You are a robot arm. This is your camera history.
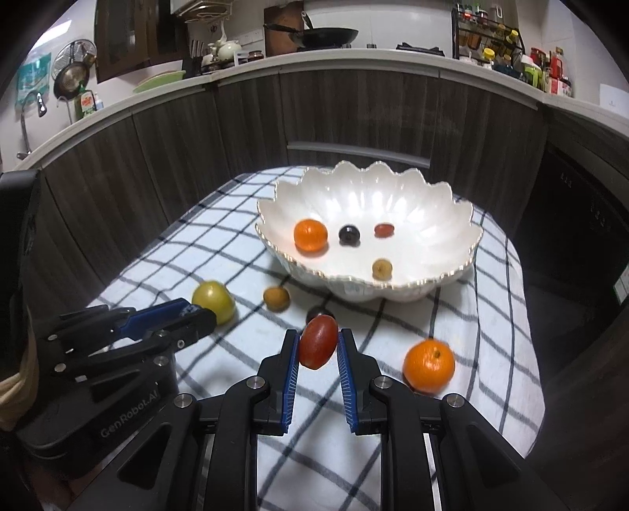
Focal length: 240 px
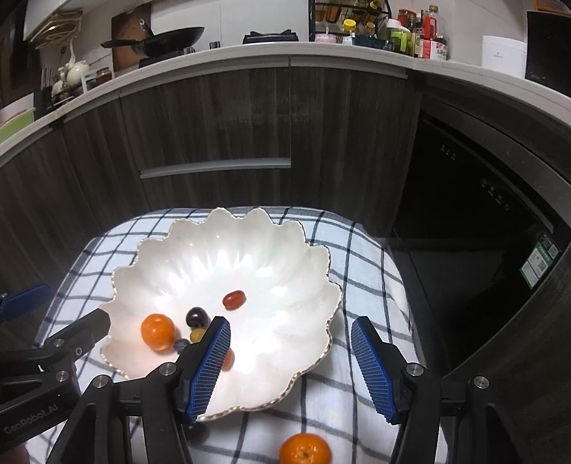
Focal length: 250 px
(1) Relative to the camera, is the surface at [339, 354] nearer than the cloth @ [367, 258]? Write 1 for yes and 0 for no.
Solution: 1
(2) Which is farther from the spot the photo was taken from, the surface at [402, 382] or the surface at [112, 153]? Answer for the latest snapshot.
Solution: the surface at [112, 153]
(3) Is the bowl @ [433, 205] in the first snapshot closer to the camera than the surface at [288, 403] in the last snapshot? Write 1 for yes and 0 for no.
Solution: 0
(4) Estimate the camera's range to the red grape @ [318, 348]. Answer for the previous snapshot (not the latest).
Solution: 0.111 m
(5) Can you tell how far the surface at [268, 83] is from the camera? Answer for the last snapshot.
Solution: 0.635 m
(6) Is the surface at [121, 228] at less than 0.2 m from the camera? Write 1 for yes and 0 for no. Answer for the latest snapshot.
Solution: 0
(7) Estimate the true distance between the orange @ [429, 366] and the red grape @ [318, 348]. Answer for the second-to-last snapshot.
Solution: 0.111 m
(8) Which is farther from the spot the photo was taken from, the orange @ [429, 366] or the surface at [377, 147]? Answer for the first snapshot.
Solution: the surface at [377, 147]
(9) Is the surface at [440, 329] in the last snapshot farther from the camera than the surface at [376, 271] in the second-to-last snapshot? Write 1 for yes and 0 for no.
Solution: 1
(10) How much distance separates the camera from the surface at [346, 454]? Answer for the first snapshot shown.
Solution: 0.148 m
